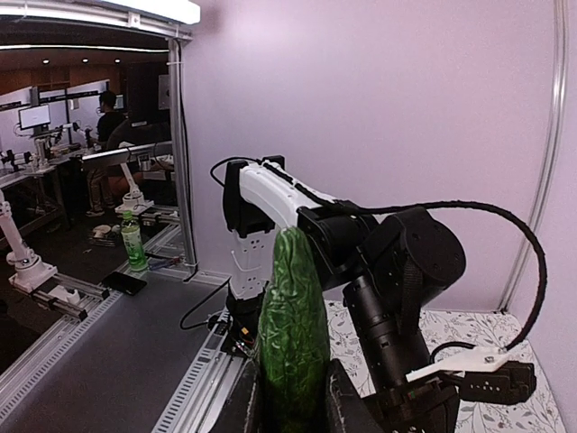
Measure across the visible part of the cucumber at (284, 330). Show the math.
True size: about 2.0 cm
Opposite edges: (258, 332), (327, 328)
Size in the image = sqrt((327 - 258)^2 + (332 - 328)^2) = 69 px
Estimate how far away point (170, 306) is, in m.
0.805
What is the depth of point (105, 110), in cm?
313.8
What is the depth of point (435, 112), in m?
0.662
